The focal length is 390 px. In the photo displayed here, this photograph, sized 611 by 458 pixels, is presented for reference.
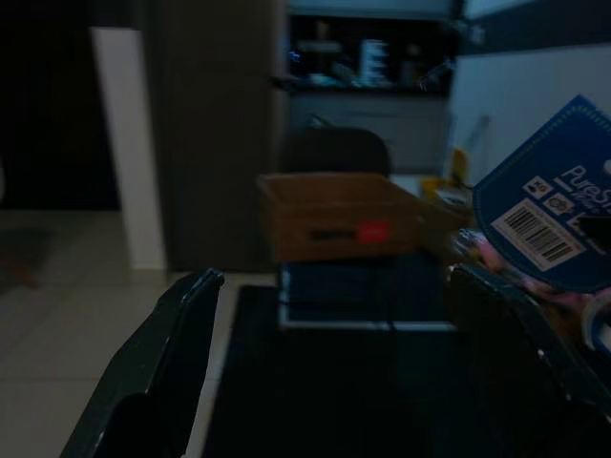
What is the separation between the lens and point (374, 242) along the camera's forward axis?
1.090 metres

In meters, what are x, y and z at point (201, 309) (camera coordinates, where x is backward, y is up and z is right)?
(-0.091, -0.019, -0.025)

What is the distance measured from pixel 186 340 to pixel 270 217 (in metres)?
1.016

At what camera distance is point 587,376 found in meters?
0.070

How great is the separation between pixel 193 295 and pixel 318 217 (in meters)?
0.929

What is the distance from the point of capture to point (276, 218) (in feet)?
3.259

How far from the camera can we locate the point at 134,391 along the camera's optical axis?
0.064 m

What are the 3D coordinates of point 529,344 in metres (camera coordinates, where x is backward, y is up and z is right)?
(-0.075, -0.023, 0.042)

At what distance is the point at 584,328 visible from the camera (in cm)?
103.2

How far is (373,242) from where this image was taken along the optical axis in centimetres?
108.9

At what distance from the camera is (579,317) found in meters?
1.032

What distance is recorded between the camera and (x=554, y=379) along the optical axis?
7.0 centimetres

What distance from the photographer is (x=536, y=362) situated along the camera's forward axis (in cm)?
7.3

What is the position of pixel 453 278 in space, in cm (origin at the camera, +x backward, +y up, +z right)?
(-10.7, -1.4, 3.9)
